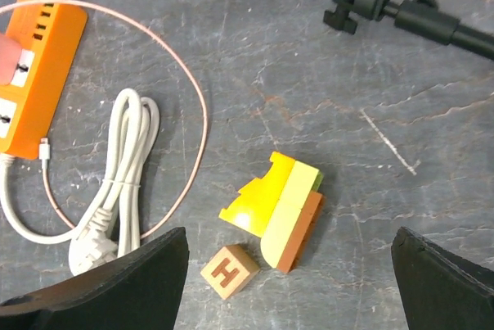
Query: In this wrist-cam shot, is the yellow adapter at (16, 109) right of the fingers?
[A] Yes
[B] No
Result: [B]
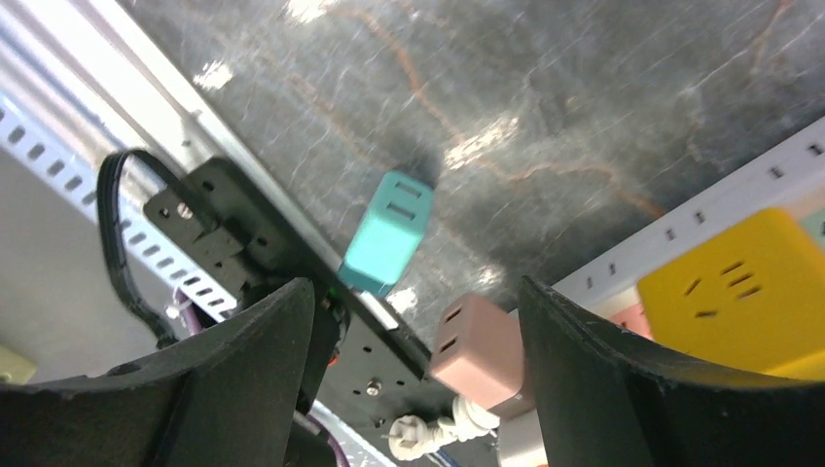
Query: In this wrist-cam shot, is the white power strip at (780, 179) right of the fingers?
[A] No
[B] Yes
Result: [B]
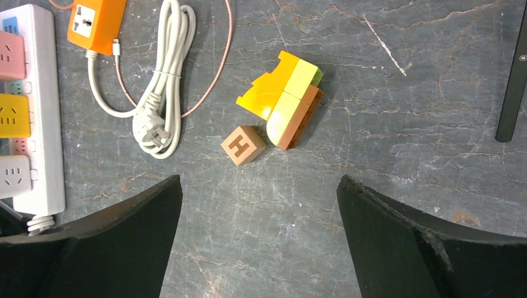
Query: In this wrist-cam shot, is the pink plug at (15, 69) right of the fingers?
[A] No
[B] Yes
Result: [A]
